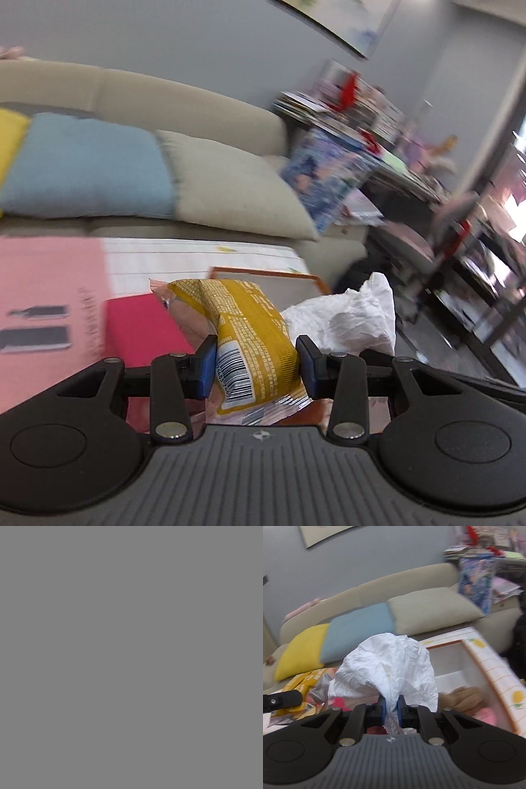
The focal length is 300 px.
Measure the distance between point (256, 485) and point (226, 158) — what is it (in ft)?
2.943

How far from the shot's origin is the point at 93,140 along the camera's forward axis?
60.6 centimetres

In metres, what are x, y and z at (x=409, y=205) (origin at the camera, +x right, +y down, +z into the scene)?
(1.068, -0.425, 2.004)

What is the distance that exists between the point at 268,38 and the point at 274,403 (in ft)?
5.426

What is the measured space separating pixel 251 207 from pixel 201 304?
613 millimetres

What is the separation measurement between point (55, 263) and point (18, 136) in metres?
0.423

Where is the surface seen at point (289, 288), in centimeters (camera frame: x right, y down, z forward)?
(4.5, 4.5, 51.5)

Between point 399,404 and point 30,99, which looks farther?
point 30,99

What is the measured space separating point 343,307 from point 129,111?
119.0 cm

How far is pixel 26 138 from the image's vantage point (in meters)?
0.503

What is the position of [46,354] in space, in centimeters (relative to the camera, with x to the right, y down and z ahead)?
(-28.6, 11.8, 31.0)

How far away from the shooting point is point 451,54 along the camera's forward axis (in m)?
1.616

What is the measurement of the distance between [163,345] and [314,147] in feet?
3.148

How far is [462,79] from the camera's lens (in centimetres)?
159.2

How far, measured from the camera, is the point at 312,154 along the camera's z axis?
1.034 m

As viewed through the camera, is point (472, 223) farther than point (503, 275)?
No

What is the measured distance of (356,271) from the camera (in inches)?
43.05

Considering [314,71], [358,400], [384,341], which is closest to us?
[358,400]

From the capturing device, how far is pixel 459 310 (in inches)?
72.30

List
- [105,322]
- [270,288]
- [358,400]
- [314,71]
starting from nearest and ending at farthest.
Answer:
[358,400] → [105,322] → [270,288] → [314,71]

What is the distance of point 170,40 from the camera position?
3.438 feet

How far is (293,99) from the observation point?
1428mm
